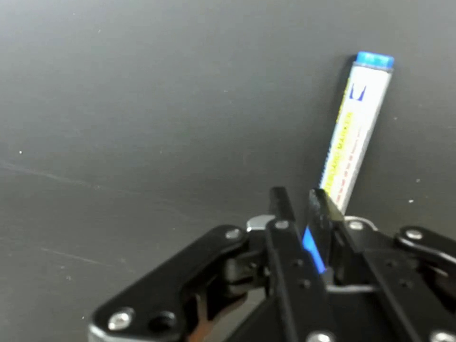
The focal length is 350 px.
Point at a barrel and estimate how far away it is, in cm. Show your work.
Location: (356, 128)
Edge pixels: (334, 125), (371, 136)
Size in the image = sqrt((371 - 334)^2 + (136 - 125)^2) = 39 px
Real size ≈ 1.9 cm
Depth = focal length * real size / size in the image = 350 * 1.9 / 39 = 17.1 cm
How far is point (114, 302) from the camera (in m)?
0.089
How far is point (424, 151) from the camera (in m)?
0.192
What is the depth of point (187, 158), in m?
0.207
